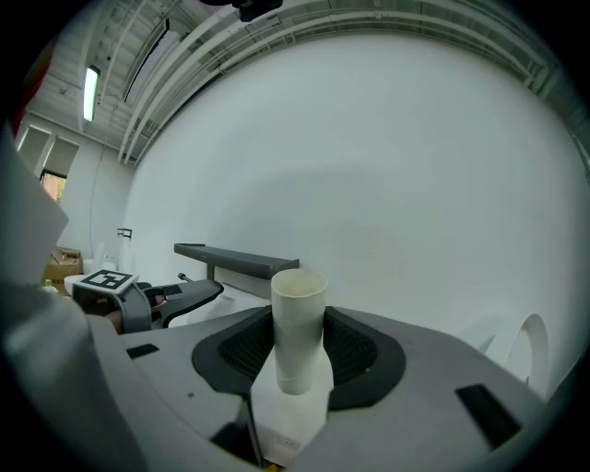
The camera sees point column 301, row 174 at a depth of 278 mm.
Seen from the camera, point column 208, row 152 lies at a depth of 433 mm.
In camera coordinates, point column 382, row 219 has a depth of 218 mm.
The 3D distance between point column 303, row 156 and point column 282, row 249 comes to 209 mm.
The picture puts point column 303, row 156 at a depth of 282 mm.
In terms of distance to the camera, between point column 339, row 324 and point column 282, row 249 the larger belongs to point column 282, row 249.
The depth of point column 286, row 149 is 300 mm.
